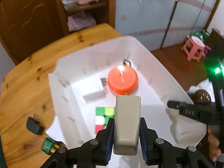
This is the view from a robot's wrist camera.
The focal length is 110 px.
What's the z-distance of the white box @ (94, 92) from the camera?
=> 24.8 centimeters
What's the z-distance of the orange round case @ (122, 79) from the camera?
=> 25.7 centimeters
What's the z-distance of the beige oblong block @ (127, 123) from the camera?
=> 9.9 centimeters
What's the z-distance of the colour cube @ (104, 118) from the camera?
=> 19.7 centimeters
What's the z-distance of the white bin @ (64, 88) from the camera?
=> 27.0 centimeters
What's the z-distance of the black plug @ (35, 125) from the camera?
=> 19.8 centimeters
